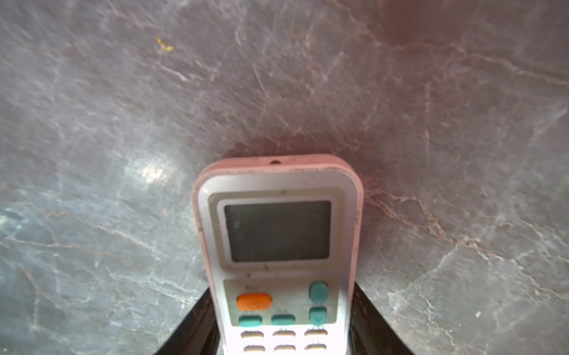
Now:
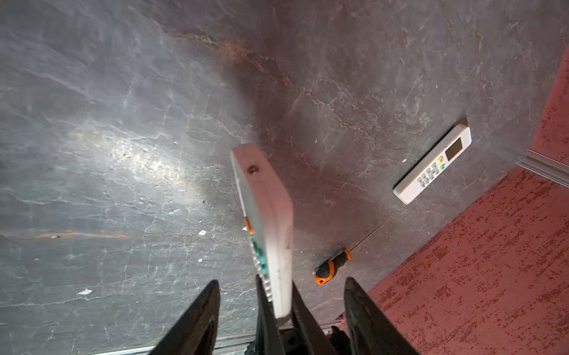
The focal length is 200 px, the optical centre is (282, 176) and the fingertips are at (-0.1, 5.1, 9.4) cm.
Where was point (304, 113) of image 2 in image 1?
[462, 272]
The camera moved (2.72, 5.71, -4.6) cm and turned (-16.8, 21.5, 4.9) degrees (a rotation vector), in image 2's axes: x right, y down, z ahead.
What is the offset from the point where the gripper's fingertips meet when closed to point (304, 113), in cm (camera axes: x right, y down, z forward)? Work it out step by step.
Same point in image 1: (462, 272)
Lens distortion: small, but non-square pixels can throw off triangulation
Depth by eye: about 17.9 cm
Right of the camera: about 2.0 cm
Down from the camera: about -5.3 cm
Offset = (right, down, depth) - fingertips = (2.0, -5.3, 17.9) - (-0.1, 5.1, 9.4) = (2.1, -10.4, 8.5) cm
Between the fingers? no
